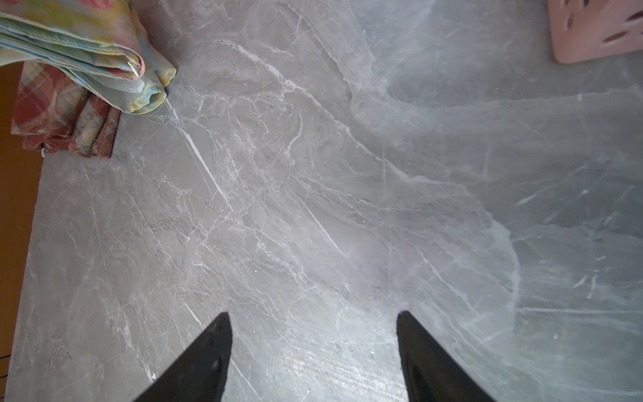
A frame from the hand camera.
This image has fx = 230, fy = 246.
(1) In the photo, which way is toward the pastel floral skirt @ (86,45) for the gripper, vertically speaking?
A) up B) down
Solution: A
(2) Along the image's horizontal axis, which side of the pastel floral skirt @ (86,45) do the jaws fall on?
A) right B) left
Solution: A
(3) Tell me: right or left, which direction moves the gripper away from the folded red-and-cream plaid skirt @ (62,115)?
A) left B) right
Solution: B
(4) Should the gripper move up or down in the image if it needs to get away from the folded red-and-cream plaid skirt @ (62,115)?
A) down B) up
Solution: A
